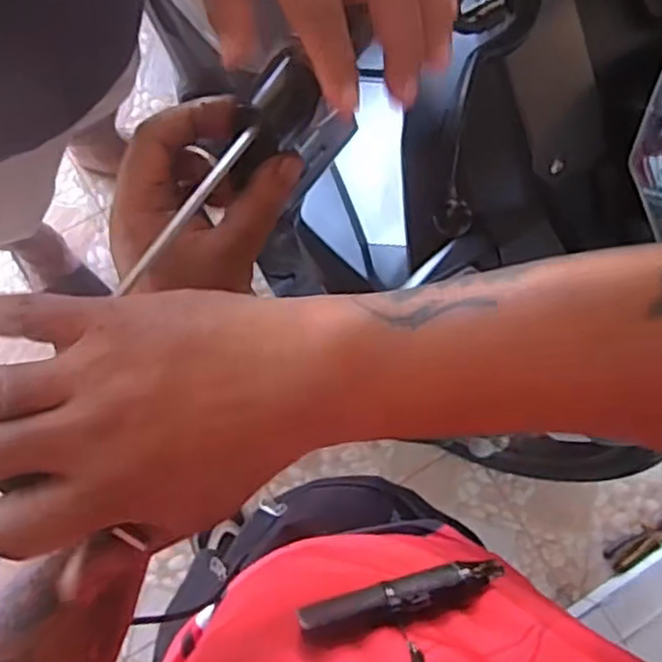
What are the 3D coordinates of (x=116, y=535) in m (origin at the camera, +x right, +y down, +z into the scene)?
(-0.085, 0.080, 0.278)

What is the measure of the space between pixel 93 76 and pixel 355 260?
31.4cm

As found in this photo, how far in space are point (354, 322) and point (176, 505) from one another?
0.312 ft

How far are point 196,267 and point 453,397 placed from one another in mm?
145

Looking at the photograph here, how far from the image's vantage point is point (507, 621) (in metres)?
0.380

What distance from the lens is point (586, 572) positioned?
1.491 meters

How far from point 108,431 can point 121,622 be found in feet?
0.613

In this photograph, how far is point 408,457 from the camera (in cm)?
144.7

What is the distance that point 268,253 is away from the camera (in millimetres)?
1259

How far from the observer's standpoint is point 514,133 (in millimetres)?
528

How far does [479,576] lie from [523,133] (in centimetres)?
31.0

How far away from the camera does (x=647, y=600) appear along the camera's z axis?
1.441m

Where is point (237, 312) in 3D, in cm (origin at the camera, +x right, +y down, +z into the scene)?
(-3.5, -0.7, 26.9)

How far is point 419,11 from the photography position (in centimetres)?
32.9

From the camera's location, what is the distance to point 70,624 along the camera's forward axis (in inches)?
13.73

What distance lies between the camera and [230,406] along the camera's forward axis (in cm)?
26.2

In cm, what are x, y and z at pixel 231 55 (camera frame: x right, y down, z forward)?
(-5.0, -13.7, 36.1)

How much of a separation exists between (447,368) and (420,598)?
0.186m
